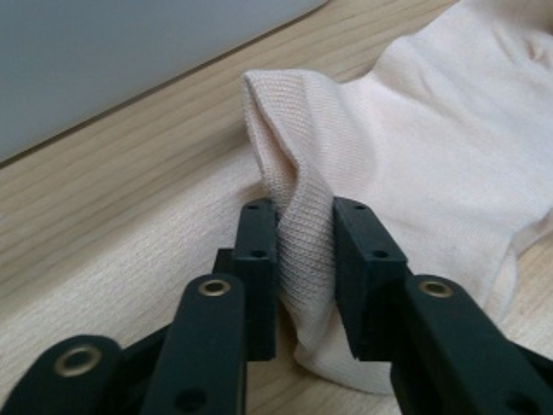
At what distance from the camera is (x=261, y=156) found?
3.91 inches

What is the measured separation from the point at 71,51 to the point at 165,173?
4.4cm

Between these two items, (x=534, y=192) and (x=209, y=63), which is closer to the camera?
(x=534, y=192)

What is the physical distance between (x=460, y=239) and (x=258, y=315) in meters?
0.064

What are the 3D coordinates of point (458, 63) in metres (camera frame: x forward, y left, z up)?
(0.154, -0.074, 0.059)

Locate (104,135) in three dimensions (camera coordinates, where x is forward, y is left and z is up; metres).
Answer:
(0.128, 0.060, 0.025)

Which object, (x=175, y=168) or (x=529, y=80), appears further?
(x=529, y=80)

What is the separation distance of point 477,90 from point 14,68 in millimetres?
155

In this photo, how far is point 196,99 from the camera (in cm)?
14.0

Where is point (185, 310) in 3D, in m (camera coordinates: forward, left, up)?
(0.062, 0.015, -0.017)

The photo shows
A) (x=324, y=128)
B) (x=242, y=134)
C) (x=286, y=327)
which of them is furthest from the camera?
(x=242, y=134)

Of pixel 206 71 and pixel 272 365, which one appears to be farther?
pixel 206 71

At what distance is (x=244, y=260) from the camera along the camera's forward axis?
7.3 cm

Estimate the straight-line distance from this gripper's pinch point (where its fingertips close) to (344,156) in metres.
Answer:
0.027

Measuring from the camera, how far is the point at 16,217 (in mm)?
111

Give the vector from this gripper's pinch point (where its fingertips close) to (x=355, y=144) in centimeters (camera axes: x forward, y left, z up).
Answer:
(0.4, -1.8, 2.7)

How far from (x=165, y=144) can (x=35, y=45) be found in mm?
47

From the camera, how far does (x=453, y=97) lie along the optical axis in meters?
0.138

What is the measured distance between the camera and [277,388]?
98 mm

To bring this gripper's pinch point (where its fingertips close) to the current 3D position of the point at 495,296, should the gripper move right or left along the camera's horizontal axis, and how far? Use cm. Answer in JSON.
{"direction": "right", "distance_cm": 5.0}

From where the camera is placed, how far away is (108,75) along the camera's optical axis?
117 millimetres

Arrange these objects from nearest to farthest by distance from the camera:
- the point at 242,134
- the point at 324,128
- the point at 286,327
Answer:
the point at 286,327
the point at 324,128
the point at 242,134

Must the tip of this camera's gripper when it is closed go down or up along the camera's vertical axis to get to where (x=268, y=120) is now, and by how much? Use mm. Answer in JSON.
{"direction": "up", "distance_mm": 31}

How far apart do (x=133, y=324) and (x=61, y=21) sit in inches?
3.19

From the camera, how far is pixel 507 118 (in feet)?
0.456

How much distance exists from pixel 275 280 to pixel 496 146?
0.328ft

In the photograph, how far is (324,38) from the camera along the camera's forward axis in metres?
0.163
